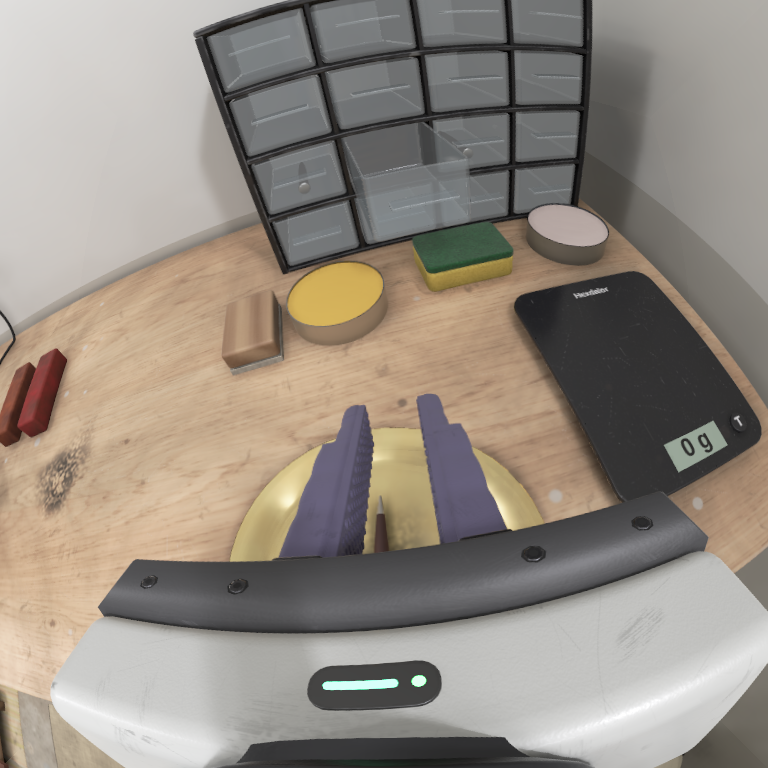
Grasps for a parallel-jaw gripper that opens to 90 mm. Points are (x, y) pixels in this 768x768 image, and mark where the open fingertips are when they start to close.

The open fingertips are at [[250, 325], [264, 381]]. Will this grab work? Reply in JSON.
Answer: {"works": false, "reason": "finger_hits_object"}

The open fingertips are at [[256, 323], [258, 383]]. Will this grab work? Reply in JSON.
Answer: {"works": false, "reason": "finger_hits_object"}

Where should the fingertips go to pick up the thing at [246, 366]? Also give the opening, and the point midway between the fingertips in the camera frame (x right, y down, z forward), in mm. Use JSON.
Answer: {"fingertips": [[219, 352], [295, 326]], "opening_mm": 84, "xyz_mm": [-128, -45, 382]}

